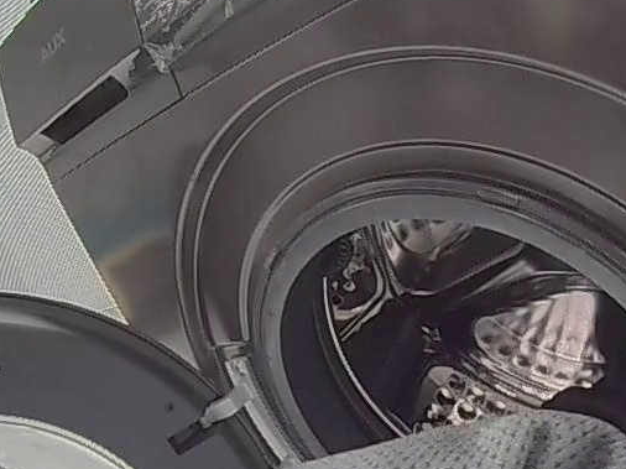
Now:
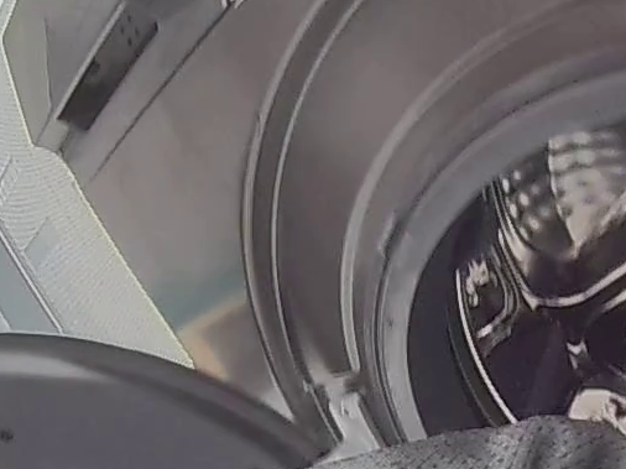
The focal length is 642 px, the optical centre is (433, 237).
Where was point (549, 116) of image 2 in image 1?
[377, 208]
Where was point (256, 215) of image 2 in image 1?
[187, 229]
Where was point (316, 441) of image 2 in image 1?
[213, 387]
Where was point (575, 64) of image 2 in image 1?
[391, 183]
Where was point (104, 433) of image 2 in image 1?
[67, 371]
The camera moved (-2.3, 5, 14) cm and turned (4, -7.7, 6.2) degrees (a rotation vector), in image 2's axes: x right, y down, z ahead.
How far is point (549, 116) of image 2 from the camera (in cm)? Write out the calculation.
Match in image 1: (377, 208)
Lens distortion: small
Corrected for the turn = (377, 208) rotated by (-4, 7.7, -6.2) degrees = (463, 254)
Shift in y = 254 - 116 = 138 px
Pixels from centre = 254 - 237 = 17 px
Depth = (focal length * move down - pixels from centre * move ahead) / shift = (642 * 5 - 17 * 14) / 138 = (3210 - 238) / 138 = 2972 / 138 = 21.5 cm
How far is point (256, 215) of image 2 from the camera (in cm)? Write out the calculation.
Match in image 1: (187, 229)
Lens distortion: too large to triangulate
Estimated depth ~ 30.5 cm
